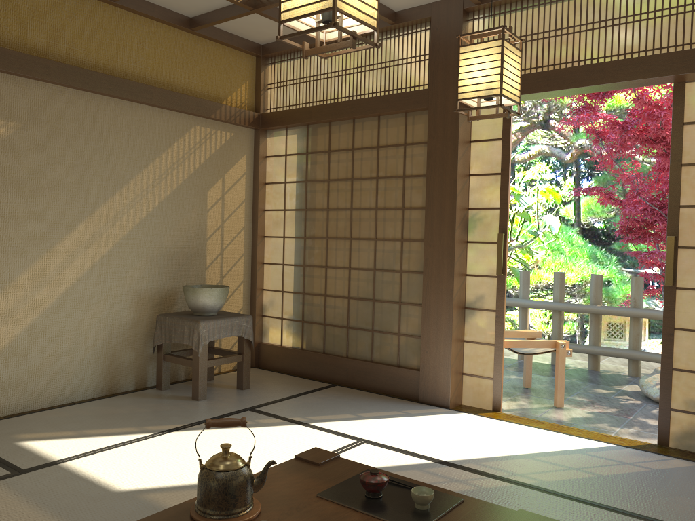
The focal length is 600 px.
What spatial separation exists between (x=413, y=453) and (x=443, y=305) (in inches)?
51.2

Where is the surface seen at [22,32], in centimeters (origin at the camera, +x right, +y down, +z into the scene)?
(-213, -149, 395)

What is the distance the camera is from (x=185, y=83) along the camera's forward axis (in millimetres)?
4986

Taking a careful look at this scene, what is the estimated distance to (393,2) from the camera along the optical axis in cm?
449

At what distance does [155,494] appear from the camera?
2.80 m

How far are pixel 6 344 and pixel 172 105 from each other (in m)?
2.15

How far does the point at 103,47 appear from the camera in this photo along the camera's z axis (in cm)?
440

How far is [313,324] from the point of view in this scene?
5.32 m

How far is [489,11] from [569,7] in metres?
0.57

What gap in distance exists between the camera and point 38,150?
406cm

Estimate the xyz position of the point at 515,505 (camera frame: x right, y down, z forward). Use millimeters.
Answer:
(777, 1135, 2784)

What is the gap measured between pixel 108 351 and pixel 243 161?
2.05m

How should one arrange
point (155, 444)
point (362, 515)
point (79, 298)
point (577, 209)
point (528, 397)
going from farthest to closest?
1. point (577, 209)
2. point (528, 397)
3. point (79, 298)
4. point (155, 444)
5. point (362, 515)

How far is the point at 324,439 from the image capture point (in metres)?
3.63

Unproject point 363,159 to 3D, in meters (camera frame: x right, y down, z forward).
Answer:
(0.13, -0.83, 4.98)

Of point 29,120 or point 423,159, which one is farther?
point 423,159

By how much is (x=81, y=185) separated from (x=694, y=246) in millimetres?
4079

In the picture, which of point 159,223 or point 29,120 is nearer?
point 29,120

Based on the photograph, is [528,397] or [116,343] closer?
[116,343]

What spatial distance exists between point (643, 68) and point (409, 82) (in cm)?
171

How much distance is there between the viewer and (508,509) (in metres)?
1.97

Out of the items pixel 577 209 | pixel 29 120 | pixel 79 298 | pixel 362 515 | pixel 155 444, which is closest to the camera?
pixel 362 515

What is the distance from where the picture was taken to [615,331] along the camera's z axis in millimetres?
9559
